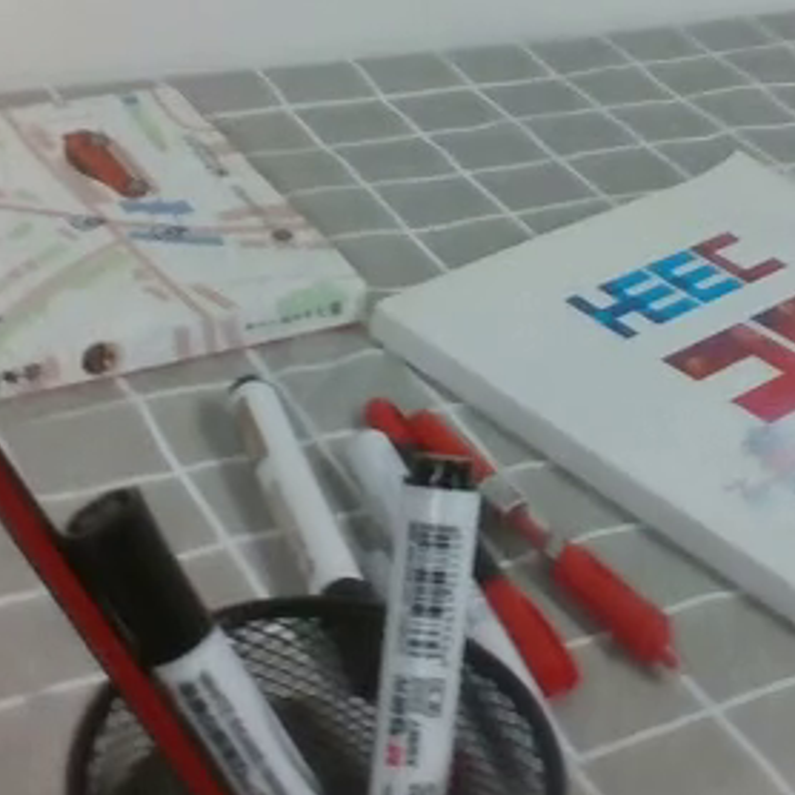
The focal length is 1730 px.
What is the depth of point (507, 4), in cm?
86.6
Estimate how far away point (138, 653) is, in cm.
31.9
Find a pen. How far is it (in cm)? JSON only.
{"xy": [118, 550], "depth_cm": 31.4}
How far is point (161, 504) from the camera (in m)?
0.529
